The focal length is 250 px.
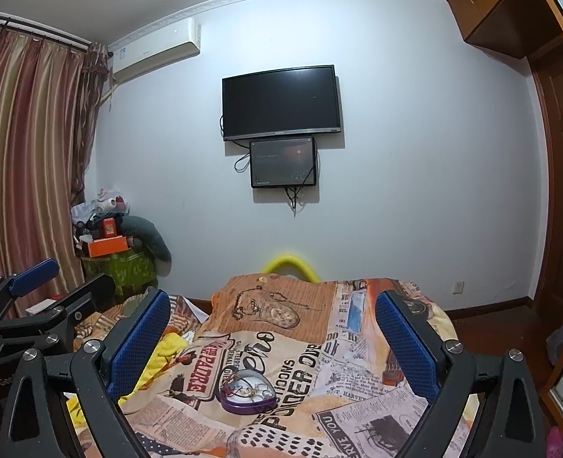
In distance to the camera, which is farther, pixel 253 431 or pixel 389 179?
pixel 389 179

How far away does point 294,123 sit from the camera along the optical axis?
142.1 centimetres

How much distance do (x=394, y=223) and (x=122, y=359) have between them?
5.261ft

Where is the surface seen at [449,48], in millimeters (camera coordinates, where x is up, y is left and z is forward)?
(1269, -1226, 1160)

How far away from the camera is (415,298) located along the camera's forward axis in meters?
0.780

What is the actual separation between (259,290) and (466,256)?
4.832ft

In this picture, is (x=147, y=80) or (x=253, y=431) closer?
(x=253, y=431)

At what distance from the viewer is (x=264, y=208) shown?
5.313ft

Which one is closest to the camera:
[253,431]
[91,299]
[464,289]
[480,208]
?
[91,299]

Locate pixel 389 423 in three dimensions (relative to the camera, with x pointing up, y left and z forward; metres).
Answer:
(-0.340, -0.193, 0.318)

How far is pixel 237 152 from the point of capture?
1589 millimetres

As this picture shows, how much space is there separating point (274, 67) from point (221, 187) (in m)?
0.894

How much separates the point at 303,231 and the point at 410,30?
64.92 inches

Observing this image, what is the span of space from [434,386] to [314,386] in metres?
0.458

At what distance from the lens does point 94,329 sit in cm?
80.7

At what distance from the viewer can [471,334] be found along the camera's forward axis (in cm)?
128.9

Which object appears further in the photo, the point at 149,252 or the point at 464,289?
the point at 149,252

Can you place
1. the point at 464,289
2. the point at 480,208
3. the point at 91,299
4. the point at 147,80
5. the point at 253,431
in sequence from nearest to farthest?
the point at 91,299 < the point at 253,431 < the point at 480,208 < the point at 464,289 < the point at 147,80

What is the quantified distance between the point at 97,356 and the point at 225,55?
1933mm

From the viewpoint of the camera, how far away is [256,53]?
56.63 inches

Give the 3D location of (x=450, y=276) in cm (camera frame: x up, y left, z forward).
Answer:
(-33.6, -117.3, 146.2)

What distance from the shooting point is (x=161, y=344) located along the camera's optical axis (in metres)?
0.683

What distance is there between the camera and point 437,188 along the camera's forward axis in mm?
1385
